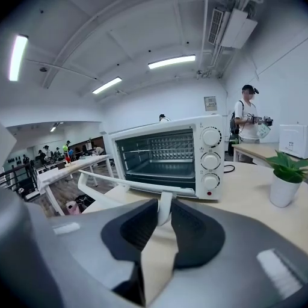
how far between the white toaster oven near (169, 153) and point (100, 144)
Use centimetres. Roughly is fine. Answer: 534
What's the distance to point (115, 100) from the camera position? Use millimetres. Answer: 4012
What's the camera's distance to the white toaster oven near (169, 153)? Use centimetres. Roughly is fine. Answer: 55
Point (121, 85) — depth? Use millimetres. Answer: 3207
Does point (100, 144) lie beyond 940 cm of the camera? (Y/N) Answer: N
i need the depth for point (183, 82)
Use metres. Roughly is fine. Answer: 2.90
